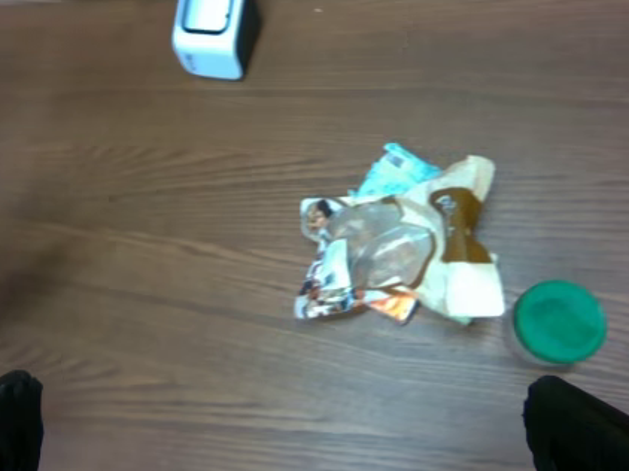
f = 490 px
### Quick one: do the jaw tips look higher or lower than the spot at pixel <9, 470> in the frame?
higher

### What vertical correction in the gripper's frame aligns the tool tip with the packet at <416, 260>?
down by 14.6 cm

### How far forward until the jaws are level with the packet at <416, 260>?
32.0 cm

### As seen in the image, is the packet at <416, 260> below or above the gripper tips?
above

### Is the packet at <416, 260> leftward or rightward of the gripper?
right

